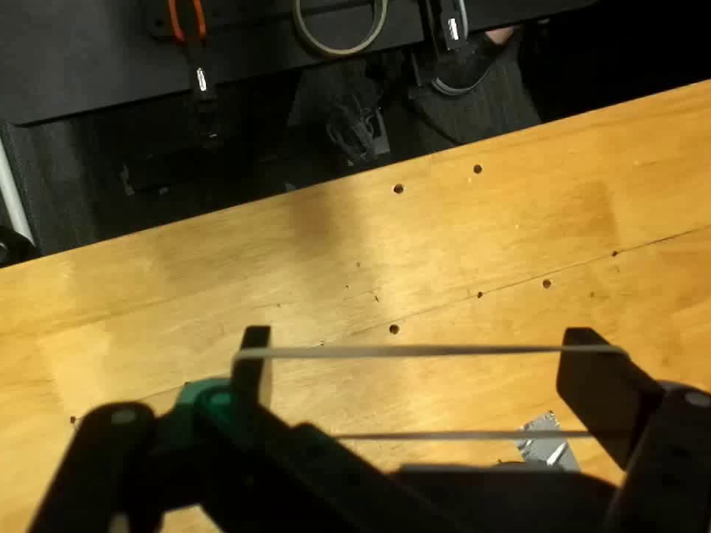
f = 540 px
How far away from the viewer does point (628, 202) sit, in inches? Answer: 22.0 inches.
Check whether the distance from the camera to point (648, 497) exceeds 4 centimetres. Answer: Yep.
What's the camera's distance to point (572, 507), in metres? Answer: 0.090 metres.
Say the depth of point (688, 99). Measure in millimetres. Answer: 567 millimetres.
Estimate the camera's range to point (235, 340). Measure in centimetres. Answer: 48.6 centimetres.
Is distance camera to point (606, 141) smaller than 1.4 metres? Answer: Yep.
